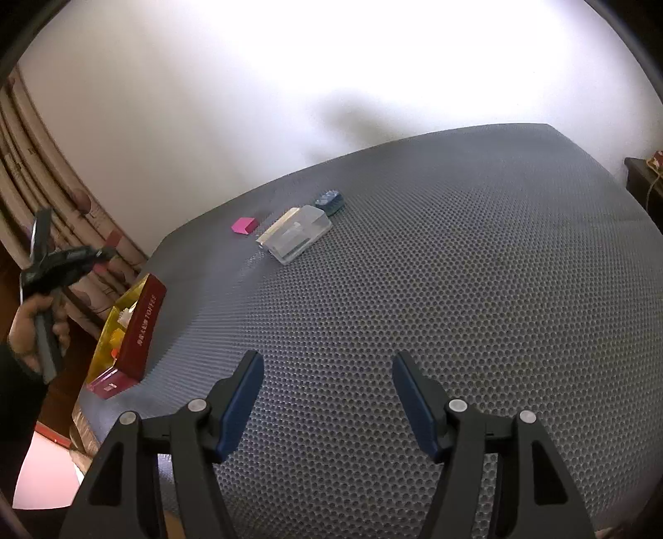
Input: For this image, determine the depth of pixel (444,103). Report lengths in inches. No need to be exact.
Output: 14in.
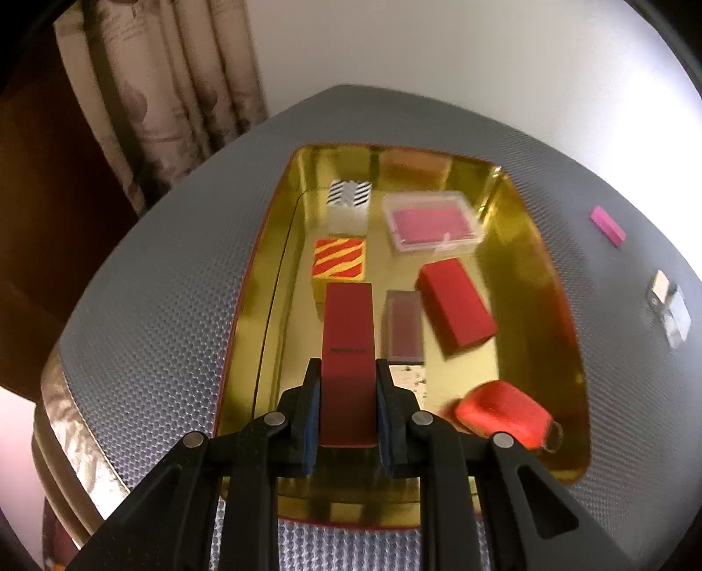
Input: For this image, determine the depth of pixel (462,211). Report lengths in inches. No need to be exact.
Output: 8in.
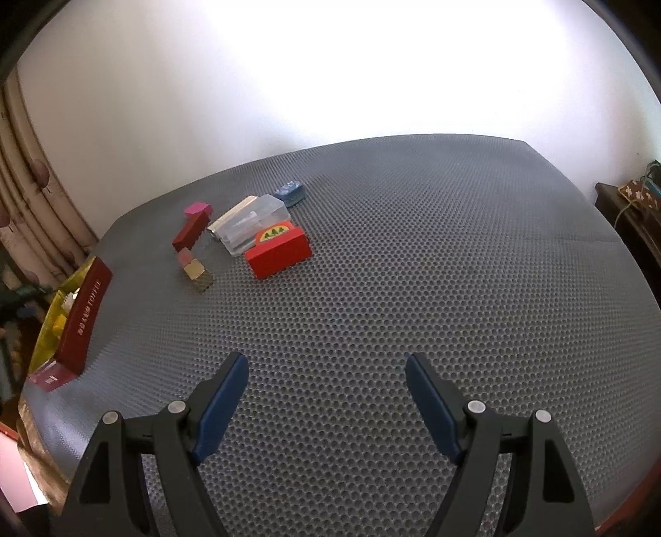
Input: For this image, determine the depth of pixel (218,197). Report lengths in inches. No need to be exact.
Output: 15in.
